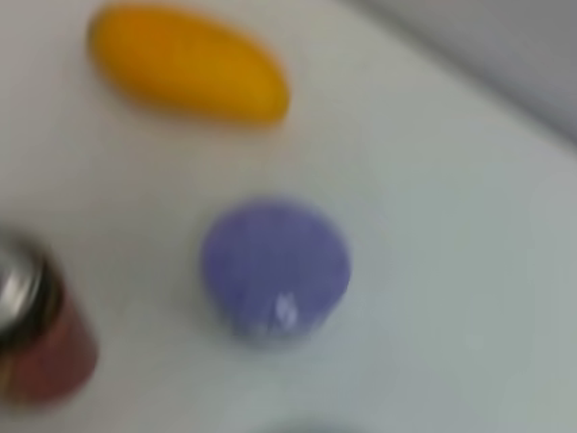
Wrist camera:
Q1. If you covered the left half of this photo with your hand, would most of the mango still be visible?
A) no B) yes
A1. A

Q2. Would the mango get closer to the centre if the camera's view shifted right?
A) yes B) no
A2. B

